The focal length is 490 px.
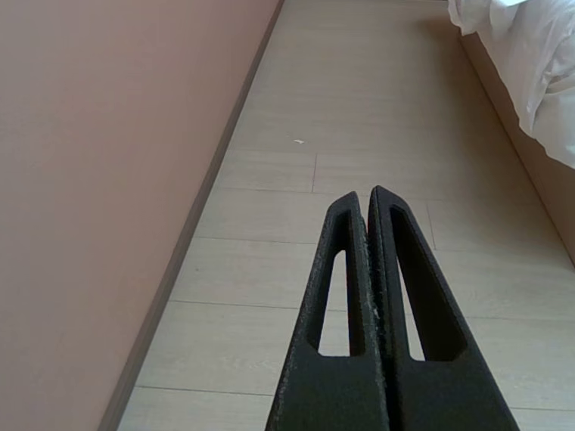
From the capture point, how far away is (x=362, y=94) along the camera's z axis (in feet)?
5.643

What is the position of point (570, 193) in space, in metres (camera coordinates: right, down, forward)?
(0.632, -0.049, 1.059)

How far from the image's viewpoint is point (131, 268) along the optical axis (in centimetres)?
81.4

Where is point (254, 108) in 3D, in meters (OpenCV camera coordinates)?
(-0.107, -0.352, 1.638)

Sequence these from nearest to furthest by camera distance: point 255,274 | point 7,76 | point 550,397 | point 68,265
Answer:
1. point 7,76
2. point 68,265
3. point 550,397
4. point 255,274

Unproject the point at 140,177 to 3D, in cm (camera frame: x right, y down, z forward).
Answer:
(-24.5, -6.4, 84.0)

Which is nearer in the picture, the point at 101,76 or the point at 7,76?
the point at 7,76

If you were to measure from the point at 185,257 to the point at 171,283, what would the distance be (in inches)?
3.95

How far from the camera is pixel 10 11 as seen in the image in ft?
1.623

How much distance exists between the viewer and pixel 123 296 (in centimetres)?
79.2

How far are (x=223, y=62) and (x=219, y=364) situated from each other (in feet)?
2.744

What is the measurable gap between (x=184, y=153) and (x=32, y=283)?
55.9 cm

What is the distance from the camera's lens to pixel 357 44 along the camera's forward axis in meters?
2.107

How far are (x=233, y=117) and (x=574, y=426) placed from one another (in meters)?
1.175

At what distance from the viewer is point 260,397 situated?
2.665 ft

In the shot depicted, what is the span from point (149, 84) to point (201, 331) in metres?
0.451

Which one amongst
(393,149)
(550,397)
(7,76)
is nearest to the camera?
(7,76)

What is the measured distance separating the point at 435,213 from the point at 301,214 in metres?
0.332

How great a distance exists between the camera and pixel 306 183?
4.280 ft

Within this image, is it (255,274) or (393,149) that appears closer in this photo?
(255,274)

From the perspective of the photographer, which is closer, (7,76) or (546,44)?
(7,76)

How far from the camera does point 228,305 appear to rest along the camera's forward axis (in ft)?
3.209

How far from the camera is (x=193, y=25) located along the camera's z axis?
108.2cm
